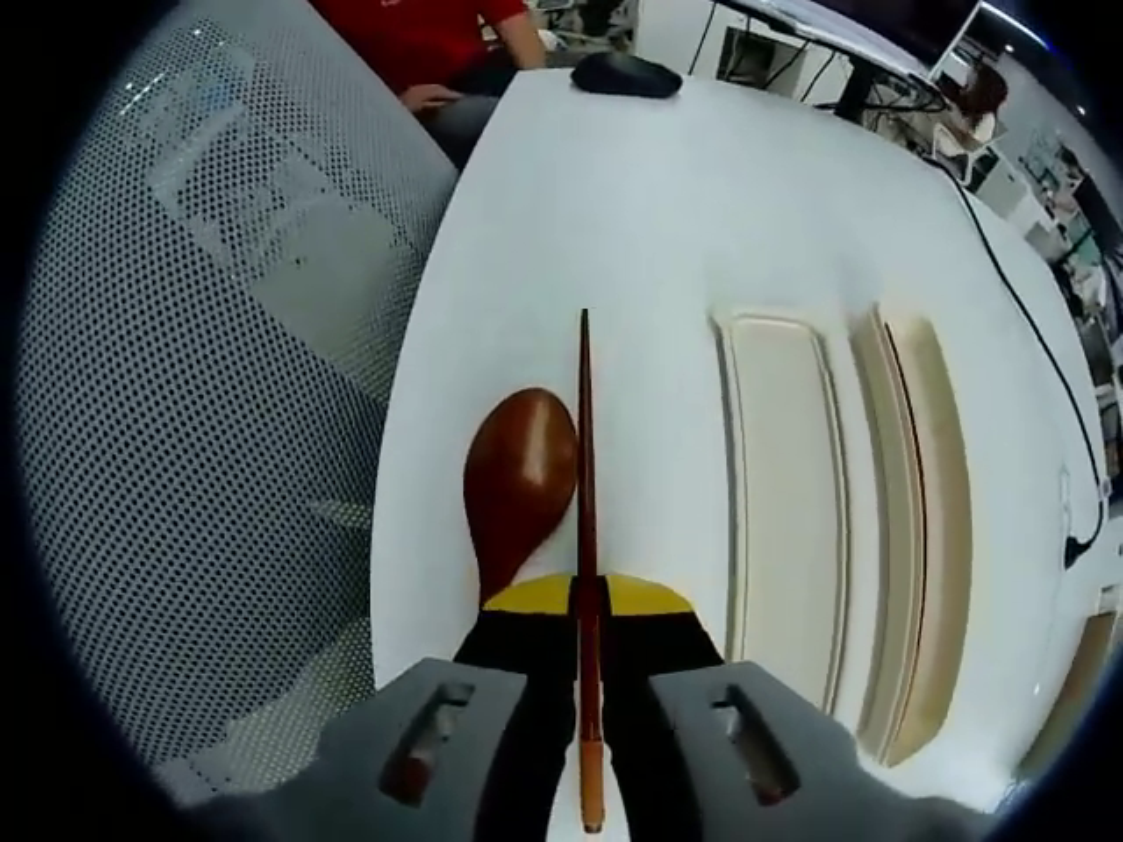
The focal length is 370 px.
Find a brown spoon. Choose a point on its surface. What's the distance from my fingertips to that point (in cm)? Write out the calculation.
Where the fingertips would meet: pixel (611, 562), depth ≈ 12.8 cm
Brown spoon: pixel (520, 469), depth ≈ 12.5 cm
Ahead = object depth - fingertip depth = 12.5 - 12.8 = -0.3 cm
Right of the fingertips ≈ -3.2 cm
Down from the fingertips ≈ -3.5 cm
Straight-line distance = sqrt(ahead^2 + right^2 + down^2) = sqrt((-0.3)^2 + (-3.2)^2 + (-3.5)^2) = 4.8 cm
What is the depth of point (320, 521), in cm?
12.9
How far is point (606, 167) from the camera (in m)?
0.20
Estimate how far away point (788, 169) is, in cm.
20.4
